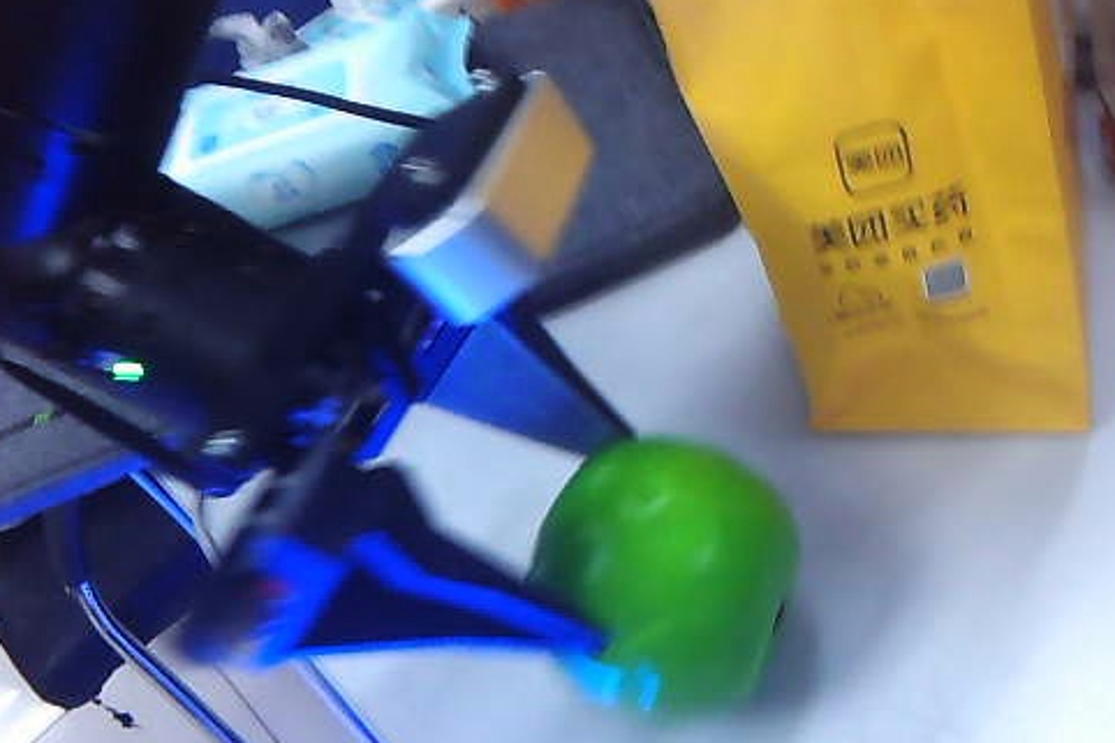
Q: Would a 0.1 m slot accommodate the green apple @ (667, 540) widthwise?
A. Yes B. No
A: A
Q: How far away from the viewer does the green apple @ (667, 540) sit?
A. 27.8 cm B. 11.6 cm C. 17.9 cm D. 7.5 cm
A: A
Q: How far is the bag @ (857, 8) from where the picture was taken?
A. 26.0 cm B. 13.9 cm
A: A
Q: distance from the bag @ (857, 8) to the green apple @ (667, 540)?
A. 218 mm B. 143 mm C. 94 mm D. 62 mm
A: B
